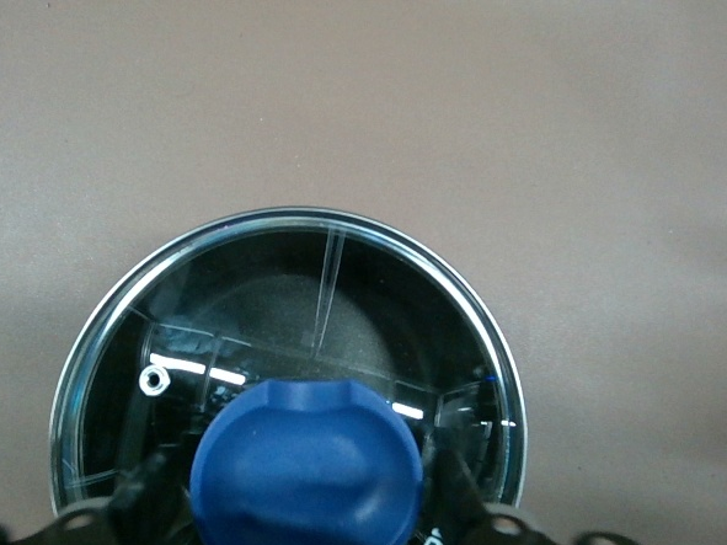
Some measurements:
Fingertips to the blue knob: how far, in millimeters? My estimate: 37 mm.
